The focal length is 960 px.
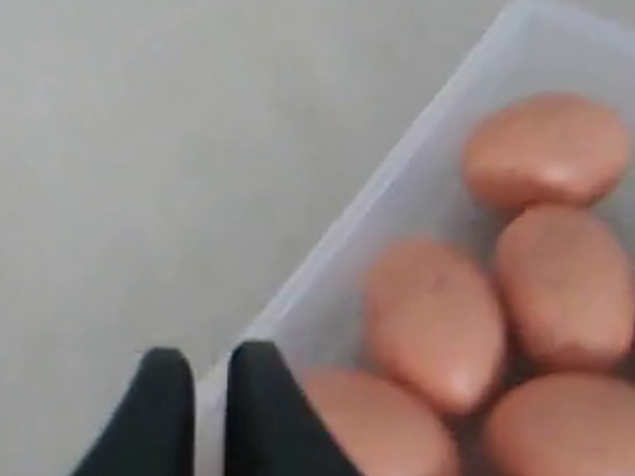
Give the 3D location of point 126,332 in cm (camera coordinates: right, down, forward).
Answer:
(-6.9, 3.4, 34.6)

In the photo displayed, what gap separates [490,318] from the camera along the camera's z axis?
0.994 feet

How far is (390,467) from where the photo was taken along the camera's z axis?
27.5 centimetres

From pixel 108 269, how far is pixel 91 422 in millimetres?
61

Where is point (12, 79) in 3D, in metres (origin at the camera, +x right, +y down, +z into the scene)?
(-0.136, -0.071, 0.418)

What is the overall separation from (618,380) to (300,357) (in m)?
0.101

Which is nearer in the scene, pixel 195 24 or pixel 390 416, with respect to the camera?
pixel 390 416

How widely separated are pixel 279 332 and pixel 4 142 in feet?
0.491

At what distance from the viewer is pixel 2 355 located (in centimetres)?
33.9

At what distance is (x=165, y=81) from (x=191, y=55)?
19 mm

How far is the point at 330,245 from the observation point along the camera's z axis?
1.211 ft

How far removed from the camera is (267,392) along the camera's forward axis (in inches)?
4.04

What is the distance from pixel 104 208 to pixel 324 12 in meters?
0.144

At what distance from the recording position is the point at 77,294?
0.355 metres

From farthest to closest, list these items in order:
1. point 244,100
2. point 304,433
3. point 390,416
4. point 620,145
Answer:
point 244,100 → point 620,145 → point 390,416 → point 304,433

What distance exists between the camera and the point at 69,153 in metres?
0.393

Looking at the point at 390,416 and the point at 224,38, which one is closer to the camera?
the point at 390,416

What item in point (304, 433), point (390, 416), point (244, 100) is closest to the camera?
point (304, 433)

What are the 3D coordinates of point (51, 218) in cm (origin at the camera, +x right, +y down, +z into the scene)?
(-10.5, -0.7, 37.4)

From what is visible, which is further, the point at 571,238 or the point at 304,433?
the point at 571,238

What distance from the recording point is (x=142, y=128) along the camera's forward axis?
1.321 feet

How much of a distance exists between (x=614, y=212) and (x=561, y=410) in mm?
117

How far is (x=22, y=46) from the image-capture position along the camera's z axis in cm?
43.1
